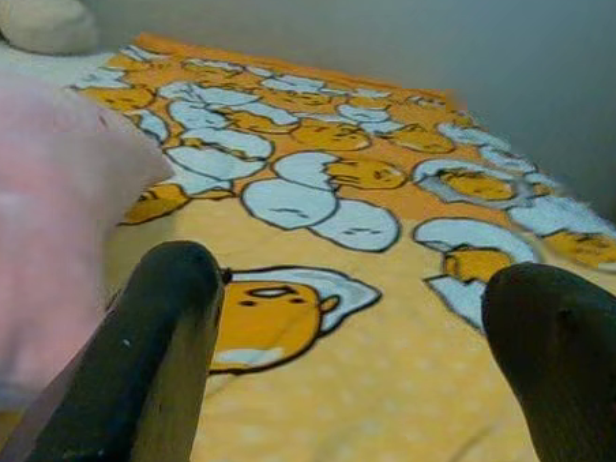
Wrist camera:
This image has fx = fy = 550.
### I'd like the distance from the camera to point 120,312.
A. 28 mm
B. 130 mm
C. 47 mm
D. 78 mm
D

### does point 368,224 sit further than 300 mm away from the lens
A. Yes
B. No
A

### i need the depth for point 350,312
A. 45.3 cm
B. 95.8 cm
A

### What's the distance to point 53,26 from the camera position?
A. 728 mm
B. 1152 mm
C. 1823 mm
B

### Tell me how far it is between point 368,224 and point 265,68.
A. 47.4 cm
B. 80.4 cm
B

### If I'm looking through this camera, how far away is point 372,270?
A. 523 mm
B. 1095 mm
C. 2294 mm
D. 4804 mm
A

